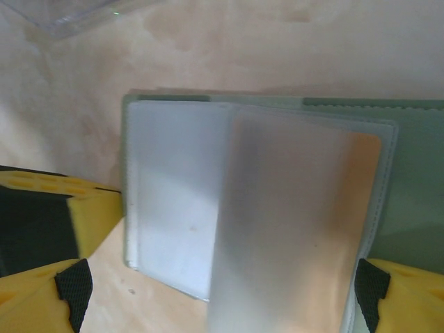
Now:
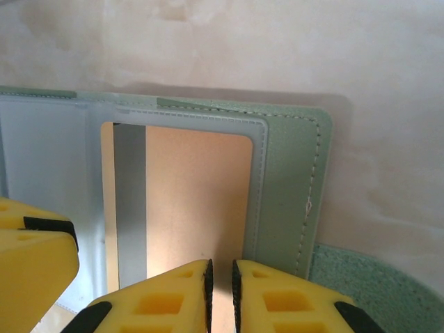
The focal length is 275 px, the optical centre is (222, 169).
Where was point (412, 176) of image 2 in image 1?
out of view
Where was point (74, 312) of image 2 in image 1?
[172, 286]
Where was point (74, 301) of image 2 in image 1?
[173, 276]
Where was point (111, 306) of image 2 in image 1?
on the gripper
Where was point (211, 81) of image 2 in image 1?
[331, 74]
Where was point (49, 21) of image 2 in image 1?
[172, 27]
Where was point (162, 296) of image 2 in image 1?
moved
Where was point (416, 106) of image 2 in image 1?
out of view
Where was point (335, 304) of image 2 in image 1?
on the gripper
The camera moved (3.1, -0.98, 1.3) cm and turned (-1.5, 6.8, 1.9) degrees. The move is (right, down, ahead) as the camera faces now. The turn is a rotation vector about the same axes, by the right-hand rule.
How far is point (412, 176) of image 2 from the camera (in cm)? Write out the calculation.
Match in image 1: out of view, so can't triangulate
Depth ≈ 7.3 cm
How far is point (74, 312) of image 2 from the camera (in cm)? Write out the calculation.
Match in image 1: (172, 286)
Lens distortion: small
Without the rotation = (172, 286) rotated by (1.5, -6.8, -1.9) degrees = (142, 283)
Shift in x = 142 - 74 = 68 px
Pixels from centre = 142 - 222 = -80 px
Depth = (focal length * move right - pixels from centre * move ahead) / shift = (275 * 3.1 - (-80) * 1.3) / 68 = (852.5 - (-104)) / 68 = 956.5 / 68 = 14.1 cm
